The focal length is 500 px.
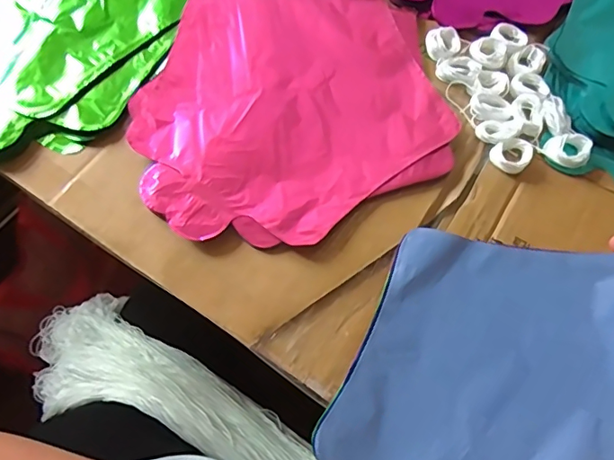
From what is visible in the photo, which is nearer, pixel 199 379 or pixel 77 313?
pixel 199 379

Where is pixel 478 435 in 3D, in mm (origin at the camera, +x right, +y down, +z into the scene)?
(106, 127, 311)

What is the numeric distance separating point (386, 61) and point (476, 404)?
27.2 cm

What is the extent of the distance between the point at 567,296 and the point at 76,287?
0.714 meters

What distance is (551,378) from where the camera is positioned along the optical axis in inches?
12.55

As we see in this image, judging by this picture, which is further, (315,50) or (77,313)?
(77,313)

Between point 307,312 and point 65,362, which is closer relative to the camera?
point 307,312

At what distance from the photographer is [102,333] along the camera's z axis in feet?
1.723

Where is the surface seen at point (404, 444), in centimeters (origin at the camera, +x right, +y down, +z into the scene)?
(5.9, 13.0, 30.8)

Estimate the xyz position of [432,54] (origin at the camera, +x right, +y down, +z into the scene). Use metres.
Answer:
(0.107, -0.149, 0.420)

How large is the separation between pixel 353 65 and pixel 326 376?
0.816 ft

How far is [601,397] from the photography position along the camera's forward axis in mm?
312

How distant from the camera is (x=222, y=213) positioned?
1.146 feet

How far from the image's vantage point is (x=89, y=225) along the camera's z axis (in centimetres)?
36.0

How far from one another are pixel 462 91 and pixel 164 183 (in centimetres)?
24.9

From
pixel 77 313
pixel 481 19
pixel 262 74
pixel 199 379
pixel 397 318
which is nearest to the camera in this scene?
pixel 397 318

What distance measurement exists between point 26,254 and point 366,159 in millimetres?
598

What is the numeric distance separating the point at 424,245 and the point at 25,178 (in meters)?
0.291

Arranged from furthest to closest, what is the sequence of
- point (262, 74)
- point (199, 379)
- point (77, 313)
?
point (77, 313) → point (199, 379) → point (262, 74)

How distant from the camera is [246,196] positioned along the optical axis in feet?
1.179

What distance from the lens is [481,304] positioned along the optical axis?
1.103 ft

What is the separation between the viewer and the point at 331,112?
1.300 ft

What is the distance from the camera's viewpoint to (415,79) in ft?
1.328
